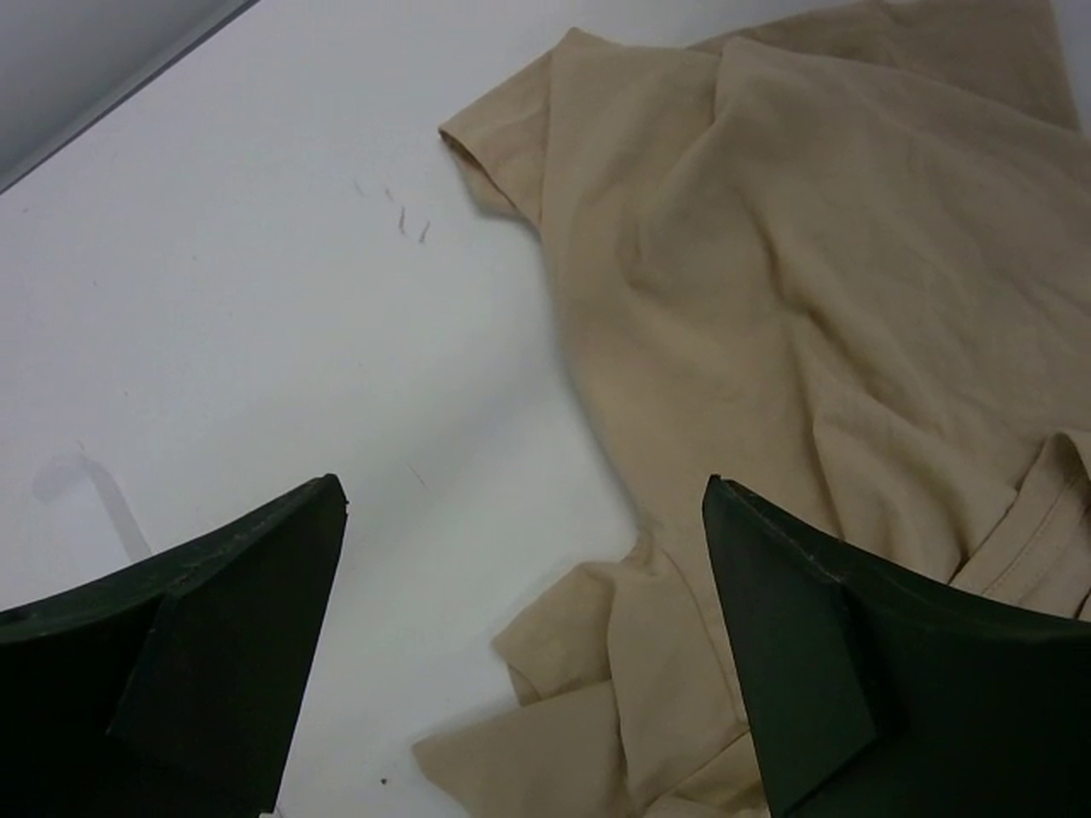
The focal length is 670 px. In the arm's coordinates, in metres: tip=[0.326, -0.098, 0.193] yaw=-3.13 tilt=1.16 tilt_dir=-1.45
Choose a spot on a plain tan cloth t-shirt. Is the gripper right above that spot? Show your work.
Plain tan cloth t-shirt: pixel (812, 222)
Where the gripper would land: (630, 547)
Gap right in the image ~ 0.094 m
Gap up in the image ~ 0.142 m
Image right, in the arm's axes = (cos(yaw), sin(yaw)) = (cos(-3.13), sin(-3.13)) = (-1.000, -0.012)
Image up, in the arm's axes = (-sin(yaw), cos(yaw)) = (0.012, -1.000)
Move = gap right * image right + gap up * image up = 0.094 * (-1.000, -0.012) + 0.142 * (0.012, -1.000) = (-0.092, -0.143) m
Target = tip + move = (0.326, -0.098) + (-0.092, -0.143) = (0.234, -0.241) m
Length of the move = sqrt((-0.092)**2 + (-0.143)**2) = 0.170 m
Lined up (within 0.02 m)? 0.170 >= 0.02, so no
